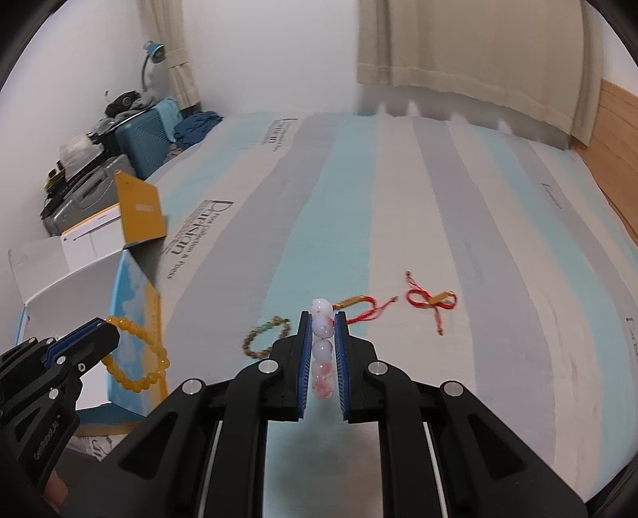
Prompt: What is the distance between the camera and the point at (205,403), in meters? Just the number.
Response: 0.063

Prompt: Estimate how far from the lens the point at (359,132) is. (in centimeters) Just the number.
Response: 82.1

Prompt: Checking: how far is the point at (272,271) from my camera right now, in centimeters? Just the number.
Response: 39.6

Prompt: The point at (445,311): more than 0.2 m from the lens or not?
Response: yes

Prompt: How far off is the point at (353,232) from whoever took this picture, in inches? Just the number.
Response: 18.1

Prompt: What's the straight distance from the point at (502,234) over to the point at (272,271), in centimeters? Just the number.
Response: 48.1

